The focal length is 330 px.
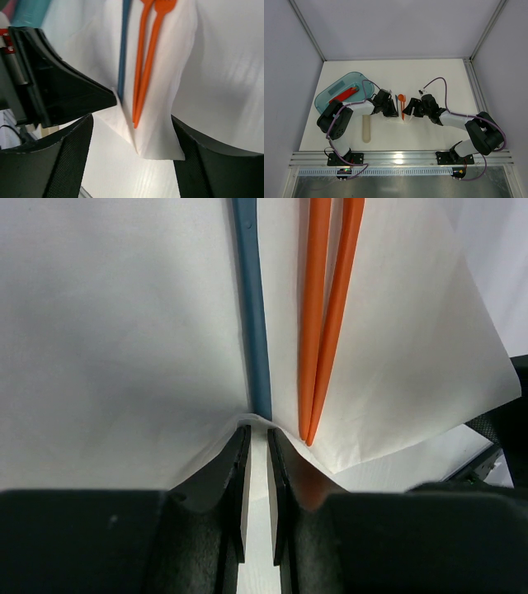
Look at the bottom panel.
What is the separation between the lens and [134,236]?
9.0 cm

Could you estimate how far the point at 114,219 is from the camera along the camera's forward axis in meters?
0.086

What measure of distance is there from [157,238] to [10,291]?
0.133 ft

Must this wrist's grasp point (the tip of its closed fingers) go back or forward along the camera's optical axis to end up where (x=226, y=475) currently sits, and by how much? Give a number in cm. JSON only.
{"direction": "back", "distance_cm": 5.9}

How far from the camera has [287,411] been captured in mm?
162

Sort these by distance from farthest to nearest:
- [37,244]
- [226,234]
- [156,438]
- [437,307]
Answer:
[437,307] > [156,438] > [226,234] > [37,244]

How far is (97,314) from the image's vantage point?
9.4 centimetres

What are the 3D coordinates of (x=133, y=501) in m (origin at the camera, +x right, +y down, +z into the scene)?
(-0.014, 0.011, 0.033)

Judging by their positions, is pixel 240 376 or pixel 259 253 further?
pixel 240 376

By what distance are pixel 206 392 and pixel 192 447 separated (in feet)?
0.085

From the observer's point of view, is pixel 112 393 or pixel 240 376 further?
pixel 240 376

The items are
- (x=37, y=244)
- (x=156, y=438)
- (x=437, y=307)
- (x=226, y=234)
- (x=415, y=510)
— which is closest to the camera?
(x=415, y=510)

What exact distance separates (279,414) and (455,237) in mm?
139

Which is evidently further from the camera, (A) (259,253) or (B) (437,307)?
(B) (437,307)

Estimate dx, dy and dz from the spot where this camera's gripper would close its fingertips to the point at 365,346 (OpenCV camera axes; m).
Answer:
(0.058, -0.046, 0.024)

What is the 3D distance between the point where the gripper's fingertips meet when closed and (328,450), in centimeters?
6.6

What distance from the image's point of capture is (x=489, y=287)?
0.229 m

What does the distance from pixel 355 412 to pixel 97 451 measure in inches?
5.56

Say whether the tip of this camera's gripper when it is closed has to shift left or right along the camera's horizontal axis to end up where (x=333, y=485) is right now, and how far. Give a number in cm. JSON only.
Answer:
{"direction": "right", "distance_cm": 2.1}

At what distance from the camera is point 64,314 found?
89 mm

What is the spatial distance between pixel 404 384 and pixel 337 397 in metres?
0.058

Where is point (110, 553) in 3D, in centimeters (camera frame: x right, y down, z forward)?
(-1.4, 1.5, 3.0)

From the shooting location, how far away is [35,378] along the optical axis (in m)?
0.092

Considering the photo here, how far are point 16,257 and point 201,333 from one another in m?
0.054

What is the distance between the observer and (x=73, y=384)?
0.099 m

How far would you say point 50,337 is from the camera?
0.090 metres

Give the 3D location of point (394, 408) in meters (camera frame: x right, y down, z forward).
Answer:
(0.083, 0.007, 0.208)
